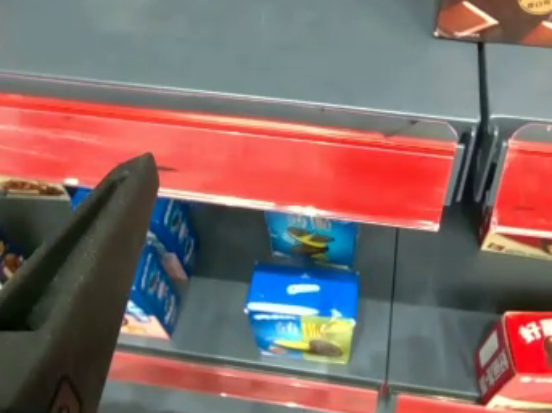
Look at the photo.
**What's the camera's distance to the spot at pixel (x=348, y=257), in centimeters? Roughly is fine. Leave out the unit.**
58

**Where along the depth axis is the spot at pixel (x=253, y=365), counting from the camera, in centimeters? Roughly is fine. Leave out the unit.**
56

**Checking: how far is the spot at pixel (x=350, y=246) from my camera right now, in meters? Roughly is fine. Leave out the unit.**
0.57

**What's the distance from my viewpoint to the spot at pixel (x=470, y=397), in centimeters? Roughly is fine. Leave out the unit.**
53

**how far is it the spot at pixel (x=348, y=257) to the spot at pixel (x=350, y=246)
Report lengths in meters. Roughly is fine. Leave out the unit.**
0.02

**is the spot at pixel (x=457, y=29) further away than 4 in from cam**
Yes.

